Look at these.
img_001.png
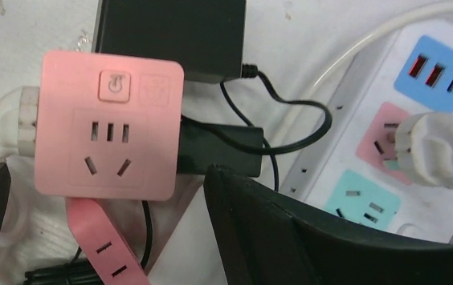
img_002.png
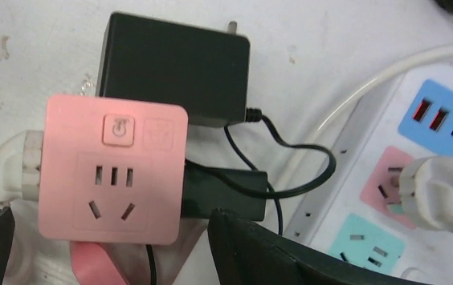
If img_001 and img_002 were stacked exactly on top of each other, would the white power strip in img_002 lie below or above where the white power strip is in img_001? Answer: below
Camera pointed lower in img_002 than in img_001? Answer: no
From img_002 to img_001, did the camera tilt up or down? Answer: down
